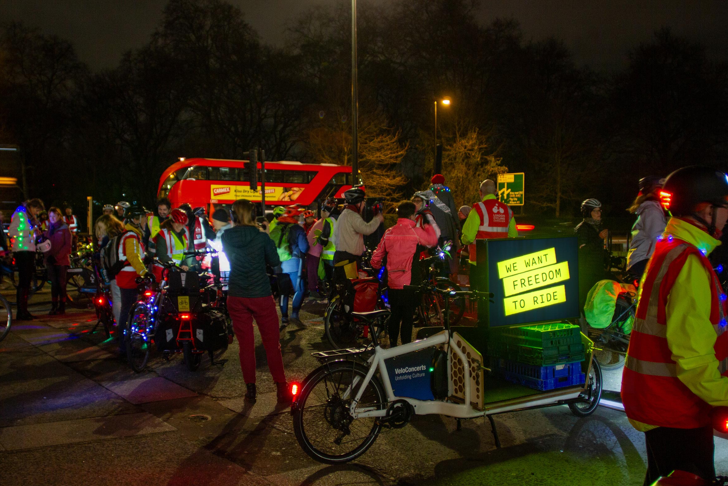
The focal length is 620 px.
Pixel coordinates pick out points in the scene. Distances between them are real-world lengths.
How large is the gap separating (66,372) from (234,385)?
2100 millimetres

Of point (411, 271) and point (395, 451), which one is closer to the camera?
point (395, 451)

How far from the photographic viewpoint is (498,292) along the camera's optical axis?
5351mm

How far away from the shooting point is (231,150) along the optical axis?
137ft

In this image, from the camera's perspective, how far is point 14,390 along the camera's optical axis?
6.49 meters

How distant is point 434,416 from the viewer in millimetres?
5840

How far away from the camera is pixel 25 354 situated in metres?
8.17

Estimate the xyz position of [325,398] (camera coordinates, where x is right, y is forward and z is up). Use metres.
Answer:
(-0.28, 4.61, -1.14)

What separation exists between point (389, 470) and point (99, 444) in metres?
2.33

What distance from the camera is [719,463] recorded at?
15.5ft

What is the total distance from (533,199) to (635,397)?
129 feet

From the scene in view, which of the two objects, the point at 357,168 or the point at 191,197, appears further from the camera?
the point at 191,197

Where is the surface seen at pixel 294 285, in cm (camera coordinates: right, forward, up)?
(-117, 1055, -72)

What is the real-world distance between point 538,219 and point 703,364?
1447 inches

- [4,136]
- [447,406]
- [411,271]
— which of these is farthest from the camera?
[4,136]

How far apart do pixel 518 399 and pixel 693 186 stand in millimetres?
2727

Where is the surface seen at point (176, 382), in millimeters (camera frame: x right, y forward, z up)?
(-2084, 6950, -1547)

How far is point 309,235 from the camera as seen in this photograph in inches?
449

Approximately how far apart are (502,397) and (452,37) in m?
36.3

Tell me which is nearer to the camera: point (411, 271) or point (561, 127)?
point (411, 271)

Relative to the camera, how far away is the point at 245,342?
613 centimetres

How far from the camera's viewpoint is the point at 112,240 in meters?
7.85

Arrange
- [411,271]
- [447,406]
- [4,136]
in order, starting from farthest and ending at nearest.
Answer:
1. [4,136]
2. [411,271]
3. [447,406]
